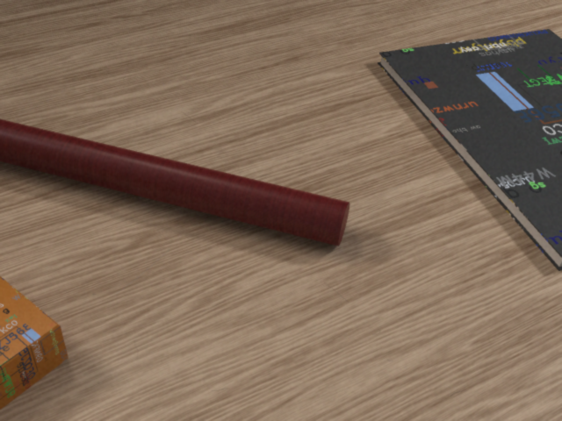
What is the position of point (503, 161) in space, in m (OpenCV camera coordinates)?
(0.140, -0.031, 0.441)

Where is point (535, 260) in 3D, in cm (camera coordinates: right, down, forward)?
(14.1, 2.8, 39.0)

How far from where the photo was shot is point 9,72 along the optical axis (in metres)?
0.506

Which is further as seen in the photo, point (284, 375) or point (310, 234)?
point (310, 234)

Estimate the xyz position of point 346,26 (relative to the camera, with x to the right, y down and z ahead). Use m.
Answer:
(0.055, -0.153, 0.586)

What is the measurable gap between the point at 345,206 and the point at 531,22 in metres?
0.337

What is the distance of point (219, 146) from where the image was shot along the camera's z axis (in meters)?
0.453

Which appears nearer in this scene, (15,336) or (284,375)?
(15,336)

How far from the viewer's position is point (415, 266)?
383mm

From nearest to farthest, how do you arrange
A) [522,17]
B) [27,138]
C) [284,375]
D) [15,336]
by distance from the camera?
[15,336]
[284,375]
[27,138]
[522,17]

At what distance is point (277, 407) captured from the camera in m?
0.313

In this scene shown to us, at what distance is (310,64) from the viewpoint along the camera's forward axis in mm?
537

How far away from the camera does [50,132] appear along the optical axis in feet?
1.363

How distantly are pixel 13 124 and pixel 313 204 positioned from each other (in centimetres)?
18.7

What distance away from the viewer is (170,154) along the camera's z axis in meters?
0.444

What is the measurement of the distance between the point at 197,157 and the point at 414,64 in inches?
7.46

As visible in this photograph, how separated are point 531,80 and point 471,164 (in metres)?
0.115

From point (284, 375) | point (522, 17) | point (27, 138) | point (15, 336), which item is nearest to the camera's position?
point (15, 336)

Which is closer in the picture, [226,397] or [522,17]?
[226,397]

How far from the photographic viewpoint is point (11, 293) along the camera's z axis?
0.321 meters

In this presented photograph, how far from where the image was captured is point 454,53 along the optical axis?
0.541 m

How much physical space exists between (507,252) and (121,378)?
0.219m

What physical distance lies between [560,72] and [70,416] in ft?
1.386
